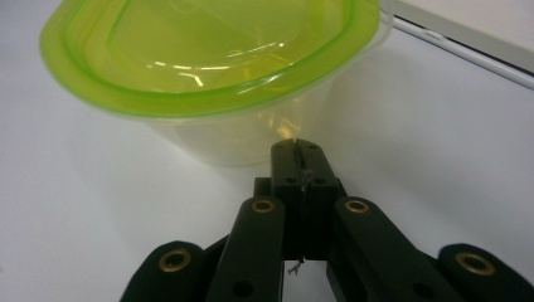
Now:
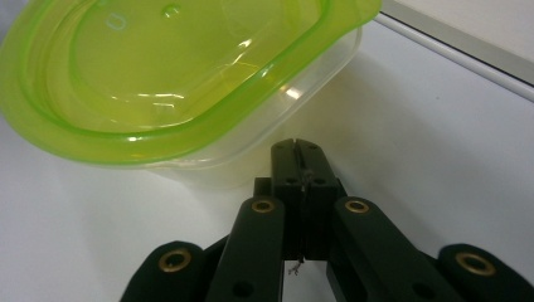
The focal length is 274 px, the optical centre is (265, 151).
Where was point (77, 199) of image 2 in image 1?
[16, 80]
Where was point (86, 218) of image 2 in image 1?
[24, 89]
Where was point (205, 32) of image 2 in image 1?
out of view
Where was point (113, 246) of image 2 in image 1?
[45, 100]
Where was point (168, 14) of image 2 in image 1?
out of view
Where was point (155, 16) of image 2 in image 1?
out of view
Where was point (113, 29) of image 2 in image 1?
out of view
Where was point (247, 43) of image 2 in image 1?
out of view
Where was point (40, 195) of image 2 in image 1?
out of view
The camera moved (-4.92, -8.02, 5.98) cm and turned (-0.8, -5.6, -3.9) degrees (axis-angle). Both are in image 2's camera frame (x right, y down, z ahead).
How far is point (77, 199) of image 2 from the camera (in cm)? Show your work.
In image 1: (16, 80)
Lens distortion: small
Corrected for the turn = (16, 80) rotated by (0.8, 5.6, 3.9) degrees = (65, 67)
Parallax in y = 67 − 199 = -132 px
Pixels from centre = 67 − 151 = -84 px
Depth = (focal length × move down − pixels from centre × move ahead) / parallax = (274 × (-8.02) − (-84) × 5.98) / (-132) = (-2197.48 − (-502.32)) / (-132) = -1695.16 / (-132) = 12.8 cm
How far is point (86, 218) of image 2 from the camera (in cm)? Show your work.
In image 1: (24, 89)
Lens distortion: small
Corrected for the turn = (24, 89) rotated by (0.8, 5.6, 3.9) degrees = (72, 75)
Parallax in y = 75 − 218 = -143 px
Pixels from centre = 75 − 151 = -76 px
Depth = (focal length × move down − pixels from centre × move ahead) / parallax = (274 × (-8.02) − (-76) × 5.98) / (-143) = (-2197.48 − (-454.48)) / (-143) = -1743 / (-143) = 12.2 cm
